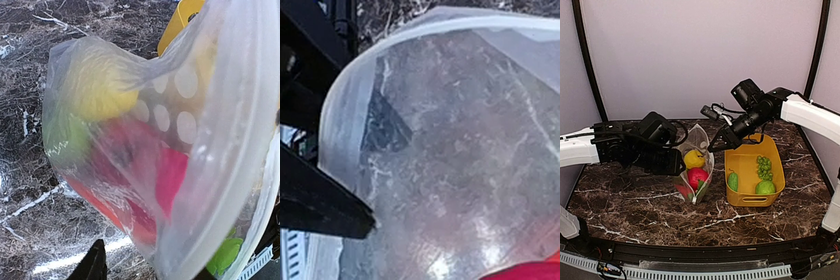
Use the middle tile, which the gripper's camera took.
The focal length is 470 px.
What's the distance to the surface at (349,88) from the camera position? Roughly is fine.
approximately 16 cm
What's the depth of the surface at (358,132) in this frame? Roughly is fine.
approximately 17 cm
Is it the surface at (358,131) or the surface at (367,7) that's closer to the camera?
the surface at (358,131)
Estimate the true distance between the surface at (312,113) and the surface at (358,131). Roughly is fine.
approximately 3 cm
